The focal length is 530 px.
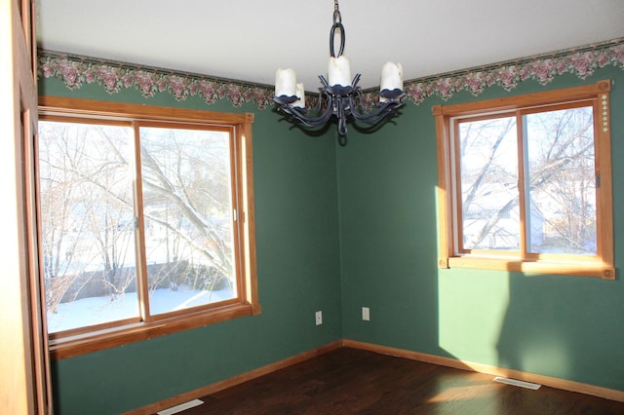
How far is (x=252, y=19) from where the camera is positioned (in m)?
2.69

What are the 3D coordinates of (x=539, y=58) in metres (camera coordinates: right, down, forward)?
(1.57, -1.03, 3.65)

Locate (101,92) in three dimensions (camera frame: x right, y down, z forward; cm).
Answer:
(-134, -74, 337)

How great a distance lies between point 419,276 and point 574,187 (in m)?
1.38

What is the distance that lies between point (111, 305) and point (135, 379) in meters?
0.51

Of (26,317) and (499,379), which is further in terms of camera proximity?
(499,379)

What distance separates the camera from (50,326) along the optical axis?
324 centimetres

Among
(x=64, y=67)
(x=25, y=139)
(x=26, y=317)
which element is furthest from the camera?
(x=64, y=67)

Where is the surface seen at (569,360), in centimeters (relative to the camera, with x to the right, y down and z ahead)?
(178, 106, 366)

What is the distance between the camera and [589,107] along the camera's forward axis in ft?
11.9

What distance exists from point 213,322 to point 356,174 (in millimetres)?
1845

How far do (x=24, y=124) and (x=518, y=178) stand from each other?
11.8 feet

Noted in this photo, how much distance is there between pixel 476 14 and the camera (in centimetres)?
270

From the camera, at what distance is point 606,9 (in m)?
2.66

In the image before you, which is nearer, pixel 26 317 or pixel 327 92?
pixel 26 317

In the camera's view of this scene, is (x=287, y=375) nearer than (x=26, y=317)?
No

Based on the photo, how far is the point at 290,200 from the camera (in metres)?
4.50

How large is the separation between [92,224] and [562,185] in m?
3.23

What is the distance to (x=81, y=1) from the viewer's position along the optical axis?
2.33m

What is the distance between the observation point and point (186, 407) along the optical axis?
3.60m

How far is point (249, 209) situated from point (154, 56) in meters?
1.37

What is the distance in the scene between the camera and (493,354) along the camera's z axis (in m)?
4.02

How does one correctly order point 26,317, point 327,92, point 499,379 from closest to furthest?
point 26,317 < point 327,92 < point 499,379
